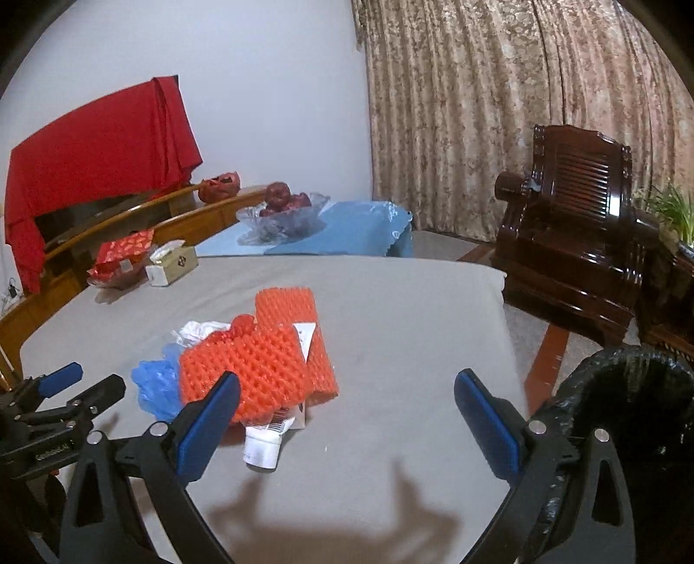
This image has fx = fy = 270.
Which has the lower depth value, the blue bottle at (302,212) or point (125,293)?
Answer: Not in this picture
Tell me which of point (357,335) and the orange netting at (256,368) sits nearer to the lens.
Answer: The orange netting at (256,368)
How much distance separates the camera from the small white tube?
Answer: Approximately 17.1 cm
